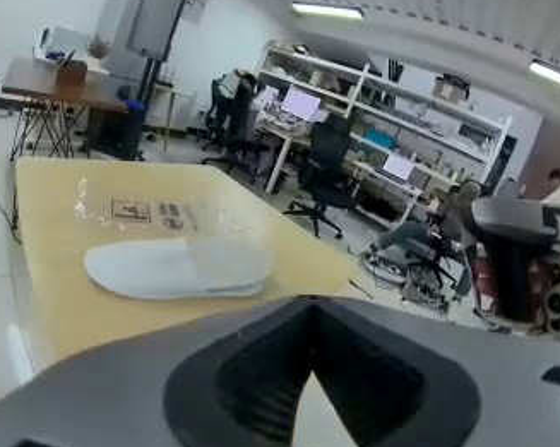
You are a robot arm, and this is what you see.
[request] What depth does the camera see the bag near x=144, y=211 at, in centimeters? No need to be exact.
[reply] 51 centimeters
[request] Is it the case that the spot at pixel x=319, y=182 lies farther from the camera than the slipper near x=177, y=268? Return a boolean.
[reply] True
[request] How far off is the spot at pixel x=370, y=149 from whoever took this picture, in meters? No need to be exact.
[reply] 3.36 meters
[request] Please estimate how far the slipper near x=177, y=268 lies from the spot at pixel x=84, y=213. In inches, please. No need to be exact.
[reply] 8 inches
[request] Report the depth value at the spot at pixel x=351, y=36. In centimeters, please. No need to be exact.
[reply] 332 centimeters
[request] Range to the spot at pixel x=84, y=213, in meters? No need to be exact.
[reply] 0.42 meters
